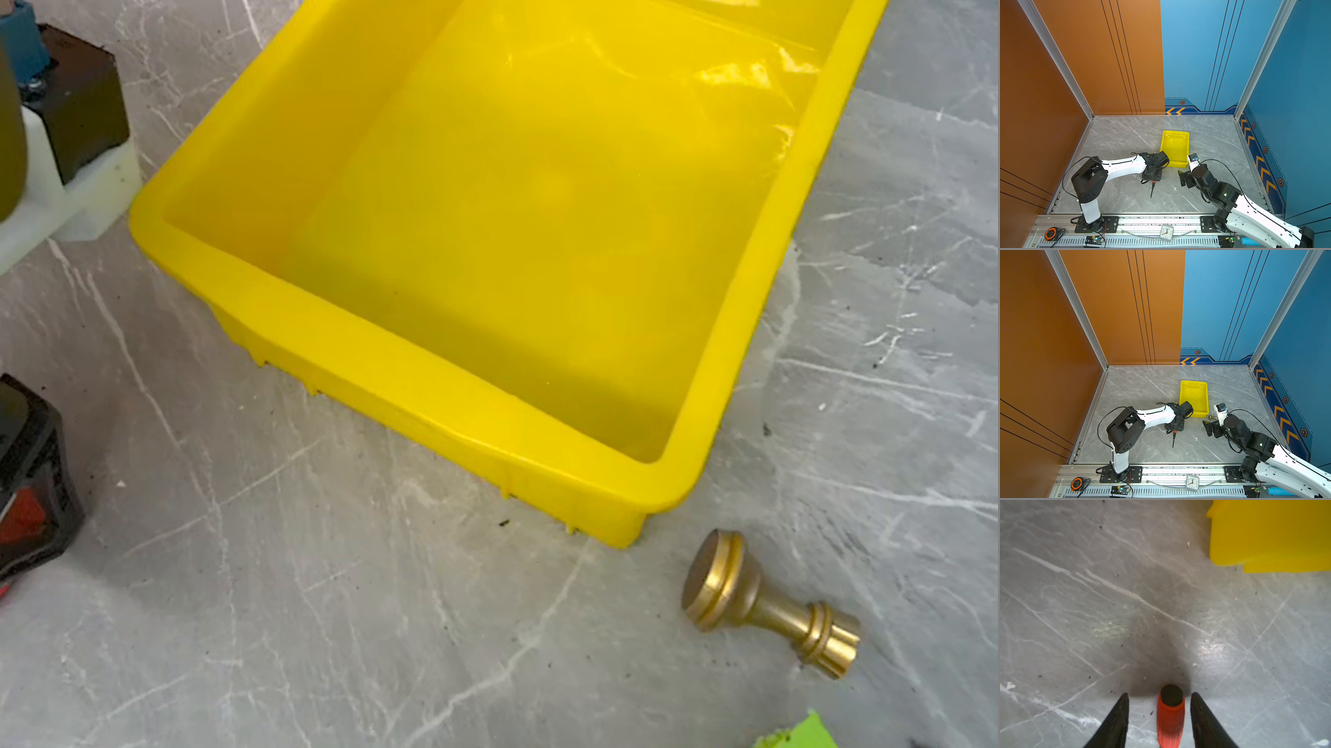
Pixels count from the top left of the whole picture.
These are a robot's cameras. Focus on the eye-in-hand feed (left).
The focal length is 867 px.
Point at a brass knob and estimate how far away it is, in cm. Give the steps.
Pixel: (765, 605)
Endpoints: (693, 561), (845, 673)
Size in the image = sqrt((845 - 693)^2 + (673 - 561)^2) = 189 px
True size: about 5.0 cm
Distance = focal length * true size / size in the image = 867 * 5.0 / 189 = 22.9 cm
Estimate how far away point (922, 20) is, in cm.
37.1
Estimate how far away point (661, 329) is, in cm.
30.9
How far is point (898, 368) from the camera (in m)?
0.295
